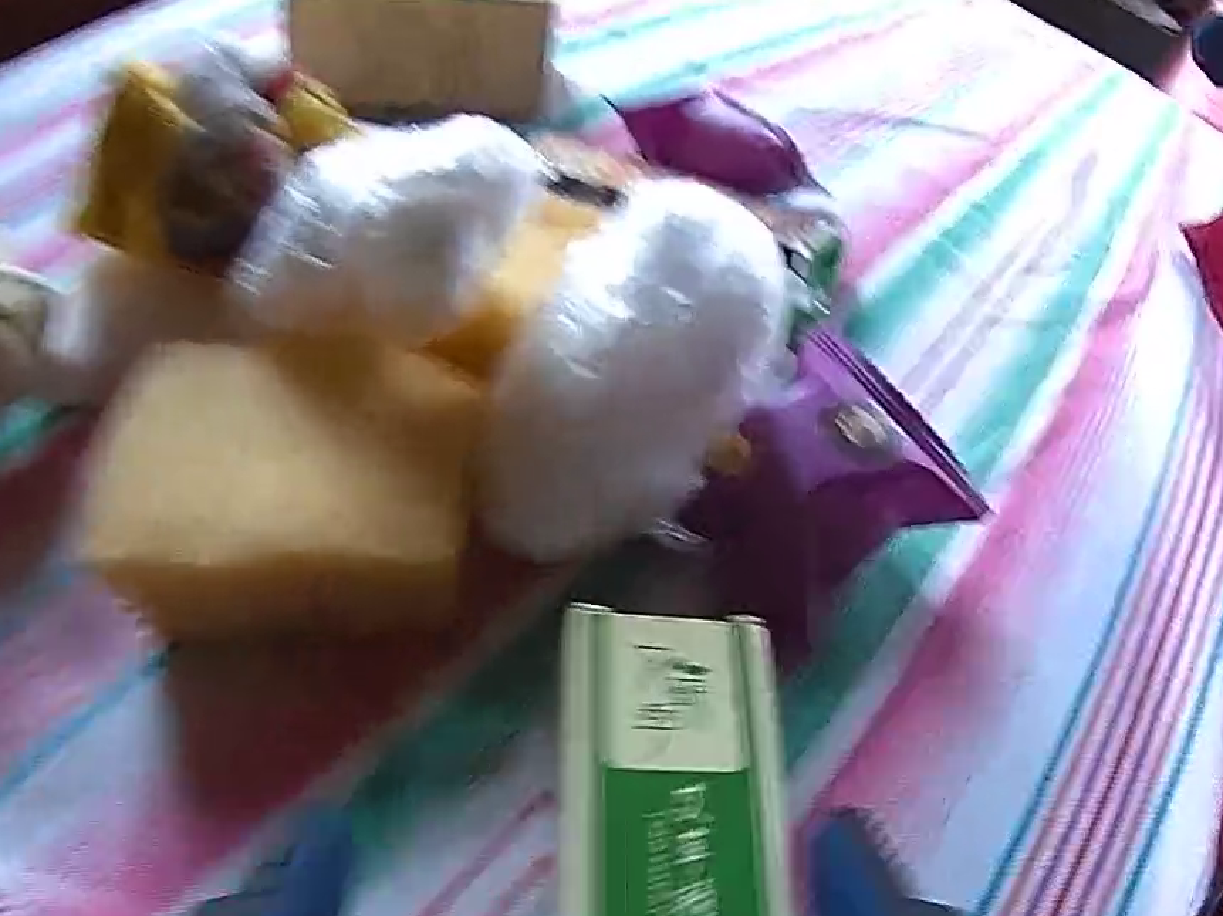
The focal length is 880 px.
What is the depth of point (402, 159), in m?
0.146
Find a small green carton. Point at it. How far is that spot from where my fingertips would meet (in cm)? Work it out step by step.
Where the fingertips would meet: pixel (573, 817), depth ~ 13.1 cm
Small green carton: pixel (673, 845), depth ~ 11.8 cm
Ahead = object depth - fingertip depth = 11.8 - 13.1 = -1.3 cm
Right of the fingertips ~ 1.4 cm
Down from the fingertips ~ 0.1 cm
Total distance = sqrt(ahead**2 + right**2 + down**2) = sqrt((-1.3)**2 + 1.4**2 + 0.1**2) = 1.9 cm
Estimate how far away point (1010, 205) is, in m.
0.296
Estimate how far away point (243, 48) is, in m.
0.165
